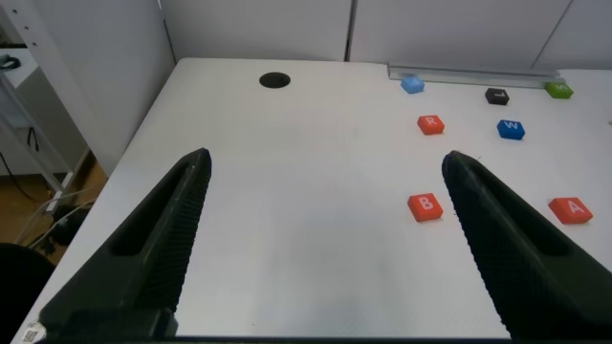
Which one is deeper in the image, the point at (250,203) or the point at (174,213)? Answer: point at (250,203)
If I'm looking through this camera, how far away is the point at (111,32) in centimetres? Leave out the unit. Answer: 42.1
Find which of the point at (417,85) and the point at (161,297) lies farther from the camera. Answer: point at (417,85)
